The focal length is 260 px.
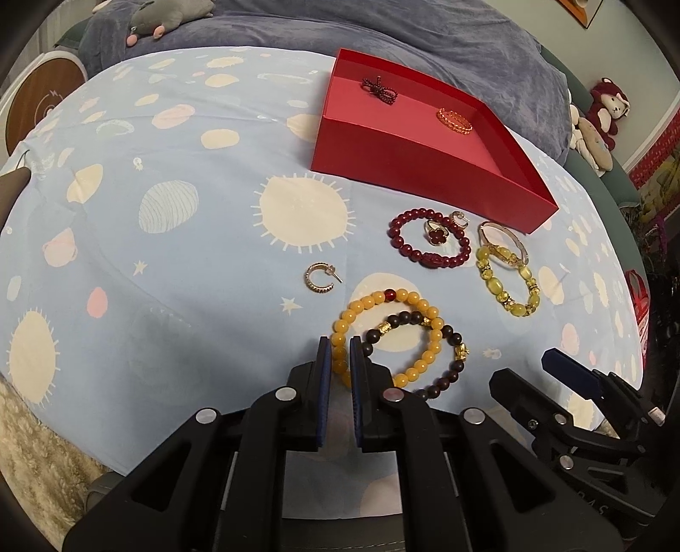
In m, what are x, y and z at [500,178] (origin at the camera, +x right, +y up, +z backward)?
(0.128, 0.078, -0.170)

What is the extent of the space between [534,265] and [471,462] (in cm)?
23.8

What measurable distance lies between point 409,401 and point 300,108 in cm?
27.3

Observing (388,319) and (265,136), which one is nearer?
(388,319)

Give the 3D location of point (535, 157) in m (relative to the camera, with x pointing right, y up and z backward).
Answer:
(0.407, 0.247, -0.393)

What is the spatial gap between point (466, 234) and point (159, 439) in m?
0.25

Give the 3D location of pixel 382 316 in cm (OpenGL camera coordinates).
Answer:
(2.4, -2.3, -14.7)

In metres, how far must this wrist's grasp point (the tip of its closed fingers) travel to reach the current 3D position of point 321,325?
0.01

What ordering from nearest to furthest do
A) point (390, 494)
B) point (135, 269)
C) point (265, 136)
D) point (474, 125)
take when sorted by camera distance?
point (390, 494) < point (135, 269) < point (265, 136) < point (474, 125)

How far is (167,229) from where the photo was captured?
0.14 meters

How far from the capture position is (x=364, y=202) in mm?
185

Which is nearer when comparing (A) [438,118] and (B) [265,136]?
(B) [265,136]

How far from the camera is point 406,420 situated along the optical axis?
0.07 meters

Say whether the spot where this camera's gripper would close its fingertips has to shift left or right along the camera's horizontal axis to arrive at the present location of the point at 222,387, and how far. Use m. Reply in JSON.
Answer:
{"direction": "left", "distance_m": 0.056}

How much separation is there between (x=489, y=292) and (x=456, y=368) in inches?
2.87

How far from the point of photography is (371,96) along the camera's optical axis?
0.929ft

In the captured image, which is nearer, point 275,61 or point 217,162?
point 217,162

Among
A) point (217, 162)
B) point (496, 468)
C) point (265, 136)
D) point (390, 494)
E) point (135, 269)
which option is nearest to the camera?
point (496, 468)

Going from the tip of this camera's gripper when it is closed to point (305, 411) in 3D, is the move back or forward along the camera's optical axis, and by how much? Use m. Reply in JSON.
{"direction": "back", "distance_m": 0.057}

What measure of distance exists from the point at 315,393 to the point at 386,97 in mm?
349

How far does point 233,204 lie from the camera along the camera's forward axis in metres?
0.15

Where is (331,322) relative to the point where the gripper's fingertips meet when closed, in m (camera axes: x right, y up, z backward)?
(-0.005, 0.010, -0.007)

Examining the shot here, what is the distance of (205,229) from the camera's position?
0.467 feet

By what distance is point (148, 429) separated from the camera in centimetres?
8.5

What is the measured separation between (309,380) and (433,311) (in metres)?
0.09

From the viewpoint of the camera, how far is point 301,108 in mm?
230

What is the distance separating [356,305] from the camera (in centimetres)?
14.3
